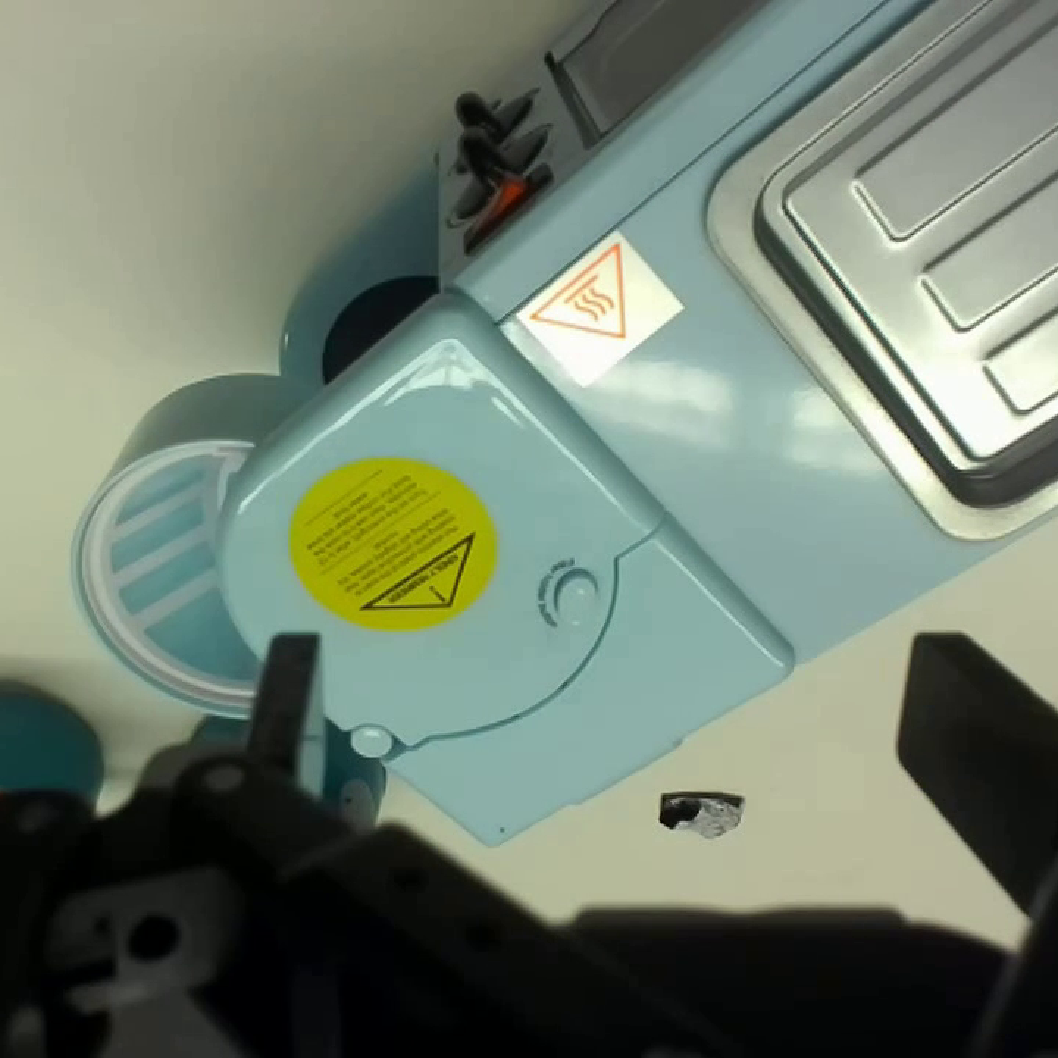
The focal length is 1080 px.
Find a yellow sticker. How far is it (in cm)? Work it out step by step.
Position in the image: (390, 531)
Edge pixels: (290, 544), (495, 544)
Size in the image = 495 - 290 = 205 px
Actual size ≈ 6.5 cm
Depth = focal length × actual size / size in the image = 1080 × 6.5 / 205 = 34.2 cm
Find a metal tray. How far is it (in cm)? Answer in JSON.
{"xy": [1023, 229], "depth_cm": 28.9}
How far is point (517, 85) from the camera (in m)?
0.427
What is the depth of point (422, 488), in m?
0.326
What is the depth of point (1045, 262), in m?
0.293
